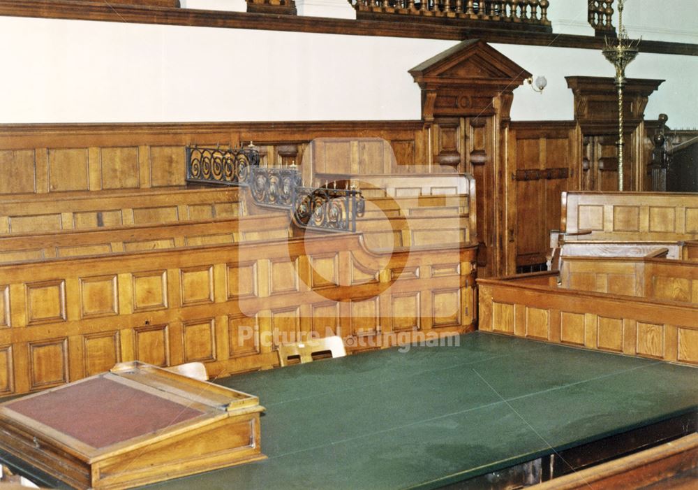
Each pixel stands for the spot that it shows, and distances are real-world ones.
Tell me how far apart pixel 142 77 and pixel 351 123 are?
7.92ft

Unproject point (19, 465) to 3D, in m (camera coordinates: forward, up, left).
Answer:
(2.74, -0.68, 1.01)

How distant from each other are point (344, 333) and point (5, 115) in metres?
3.82

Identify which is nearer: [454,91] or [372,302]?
[372,302]

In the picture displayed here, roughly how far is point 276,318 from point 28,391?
1581 mm

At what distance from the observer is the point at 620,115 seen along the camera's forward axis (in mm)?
11070

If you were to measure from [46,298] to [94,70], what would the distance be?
3.73 metres

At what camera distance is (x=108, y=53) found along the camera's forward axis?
8.23m

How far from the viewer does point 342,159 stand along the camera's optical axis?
384 inches

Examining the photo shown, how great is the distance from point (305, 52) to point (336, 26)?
0.51 m

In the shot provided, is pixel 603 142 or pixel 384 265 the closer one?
pixel 384 265

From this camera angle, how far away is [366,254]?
615 centimetres

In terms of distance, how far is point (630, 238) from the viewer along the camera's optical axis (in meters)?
8.66

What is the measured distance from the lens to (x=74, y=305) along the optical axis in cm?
508

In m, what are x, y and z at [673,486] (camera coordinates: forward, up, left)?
(2.27, -0.61, -0.83)

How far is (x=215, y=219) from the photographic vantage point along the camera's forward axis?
20.5 ft

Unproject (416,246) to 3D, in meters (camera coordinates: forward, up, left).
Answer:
(6.44, -0.01, -0.49)

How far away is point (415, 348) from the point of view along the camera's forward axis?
4.28 meters

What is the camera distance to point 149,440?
256cm

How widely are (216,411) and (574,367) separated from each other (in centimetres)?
182

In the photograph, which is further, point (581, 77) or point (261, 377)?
point (581, 77)

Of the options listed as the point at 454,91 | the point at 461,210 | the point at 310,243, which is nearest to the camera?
the point at 310,243

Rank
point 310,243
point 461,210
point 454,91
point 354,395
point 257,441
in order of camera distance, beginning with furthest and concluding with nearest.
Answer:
point 454,91
point 461,210
point 310,243
point 354,395
point 257,441
